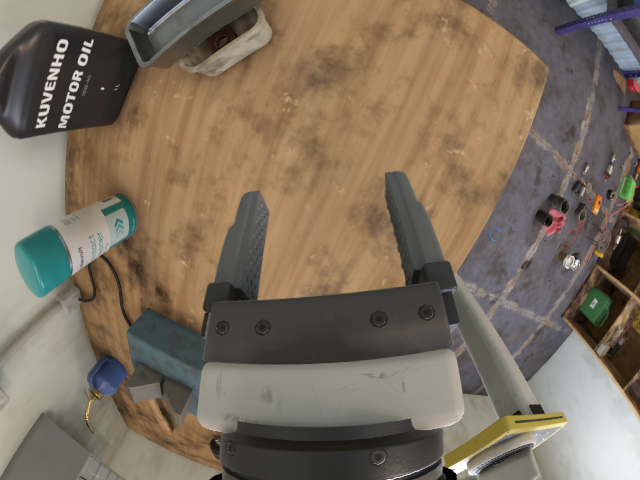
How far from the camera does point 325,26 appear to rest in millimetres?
203

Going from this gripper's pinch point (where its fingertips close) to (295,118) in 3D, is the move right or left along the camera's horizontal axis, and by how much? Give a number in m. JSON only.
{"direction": "left", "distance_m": 0.027}

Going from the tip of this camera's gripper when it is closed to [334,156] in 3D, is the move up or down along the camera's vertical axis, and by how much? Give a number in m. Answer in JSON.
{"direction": "up", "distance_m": 0.062}

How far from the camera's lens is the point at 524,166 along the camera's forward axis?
1015 mm

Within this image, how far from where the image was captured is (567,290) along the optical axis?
127.6 centimetres

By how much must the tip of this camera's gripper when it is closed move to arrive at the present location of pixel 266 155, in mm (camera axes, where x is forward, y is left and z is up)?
(133, 58, 65)

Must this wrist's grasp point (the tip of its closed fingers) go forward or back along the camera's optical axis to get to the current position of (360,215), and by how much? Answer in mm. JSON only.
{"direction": "forward", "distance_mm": 152}

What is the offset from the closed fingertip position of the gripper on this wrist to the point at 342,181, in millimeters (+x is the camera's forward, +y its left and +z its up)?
(139, -22, 38)

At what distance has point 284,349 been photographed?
0.064m

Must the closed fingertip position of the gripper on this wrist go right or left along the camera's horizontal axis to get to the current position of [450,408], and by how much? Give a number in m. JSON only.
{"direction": "right", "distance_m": 0.028}

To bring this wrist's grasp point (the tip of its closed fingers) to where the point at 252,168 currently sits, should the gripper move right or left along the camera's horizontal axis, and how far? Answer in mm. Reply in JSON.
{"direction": "left", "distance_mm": 74}

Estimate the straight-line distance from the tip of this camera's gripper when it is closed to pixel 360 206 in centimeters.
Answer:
15.4

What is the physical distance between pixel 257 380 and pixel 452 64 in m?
0.307

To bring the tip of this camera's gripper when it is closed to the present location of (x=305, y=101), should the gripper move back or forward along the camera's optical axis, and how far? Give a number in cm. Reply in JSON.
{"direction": "forward", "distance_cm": 10.9}

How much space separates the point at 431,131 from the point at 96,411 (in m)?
1.096

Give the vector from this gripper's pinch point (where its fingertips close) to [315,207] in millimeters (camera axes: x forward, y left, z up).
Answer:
(152, 7, 12)

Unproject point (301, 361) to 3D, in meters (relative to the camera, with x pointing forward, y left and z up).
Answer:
(0.061, 0.005, -0.031)

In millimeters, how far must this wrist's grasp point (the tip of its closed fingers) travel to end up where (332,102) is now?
157

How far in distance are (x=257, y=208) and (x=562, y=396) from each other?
270.7cm

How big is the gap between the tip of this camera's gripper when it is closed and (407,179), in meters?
0.041
